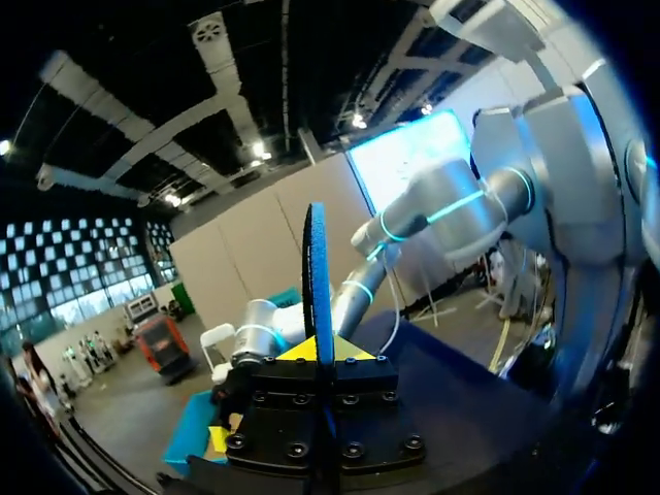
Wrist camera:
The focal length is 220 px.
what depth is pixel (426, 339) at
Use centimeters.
69.7 centimeters
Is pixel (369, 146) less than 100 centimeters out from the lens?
no
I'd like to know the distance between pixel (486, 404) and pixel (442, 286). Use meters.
2.288 meters
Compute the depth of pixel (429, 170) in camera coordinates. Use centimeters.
30.9 centimeters
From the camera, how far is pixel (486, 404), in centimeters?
31.7 centimeters
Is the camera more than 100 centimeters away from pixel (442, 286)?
yes
